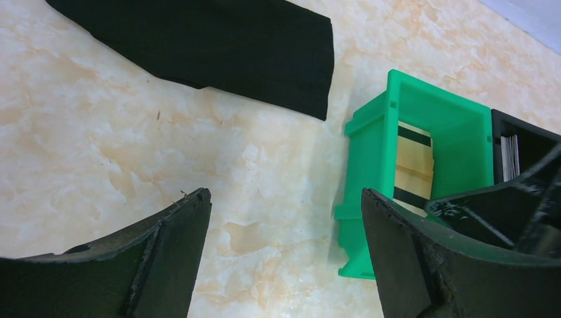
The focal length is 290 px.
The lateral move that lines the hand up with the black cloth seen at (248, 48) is 1.5 inches to the left.
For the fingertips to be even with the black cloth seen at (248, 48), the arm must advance 7.5 inches.
